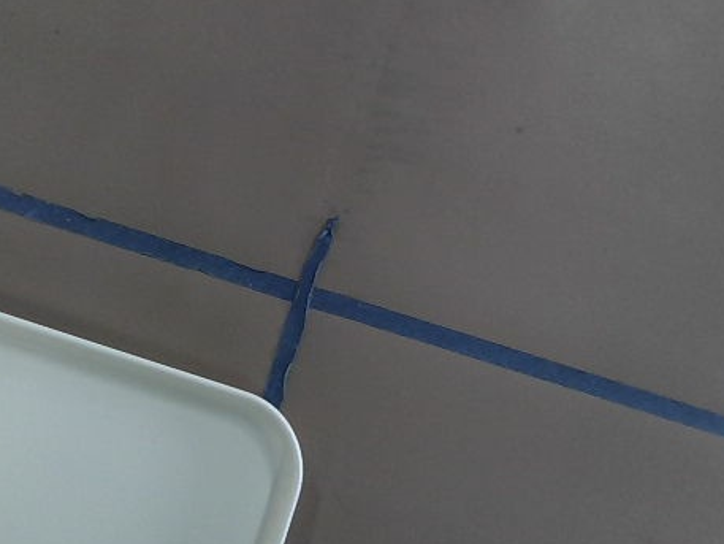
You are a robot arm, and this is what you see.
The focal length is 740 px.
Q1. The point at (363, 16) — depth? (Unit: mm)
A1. 365

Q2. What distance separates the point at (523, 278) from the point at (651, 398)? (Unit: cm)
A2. 8.5

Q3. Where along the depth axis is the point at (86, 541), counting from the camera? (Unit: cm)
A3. 29.6

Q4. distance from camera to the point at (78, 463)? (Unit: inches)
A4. 11.8

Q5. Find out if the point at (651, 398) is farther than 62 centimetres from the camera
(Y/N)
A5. N

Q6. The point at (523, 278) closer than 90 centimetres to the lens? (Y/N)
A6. Y

